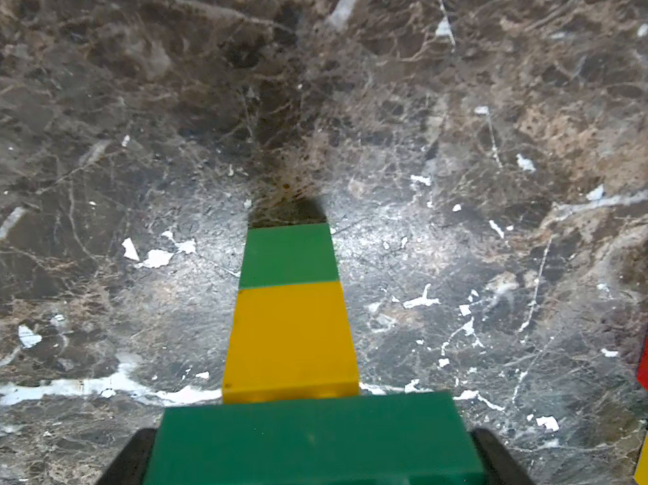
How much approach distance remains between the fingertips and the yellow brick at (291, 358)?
17 mm.
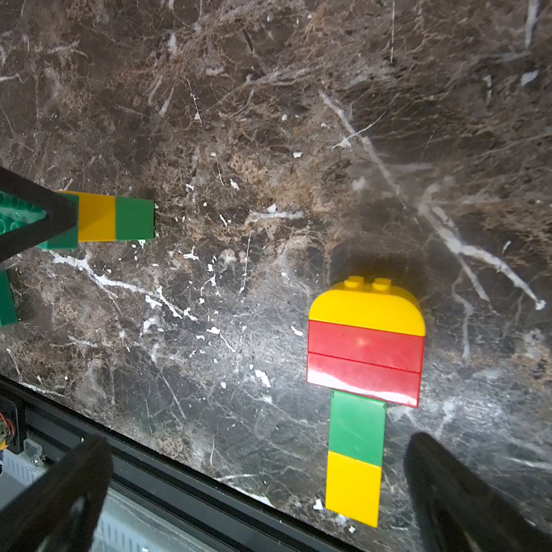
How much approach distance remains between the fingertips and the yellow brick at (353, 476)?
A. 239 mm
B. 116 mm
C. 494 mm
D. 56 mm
D
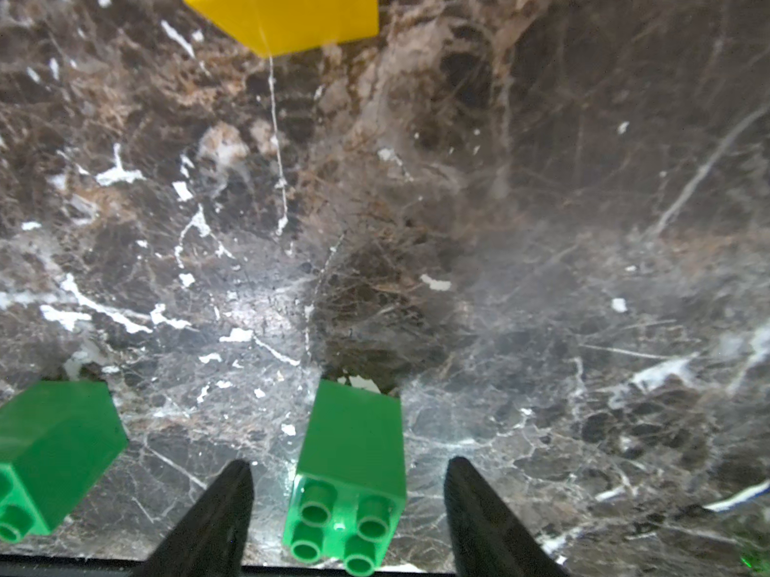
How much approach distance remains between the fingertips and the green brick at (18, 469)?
5 mm.
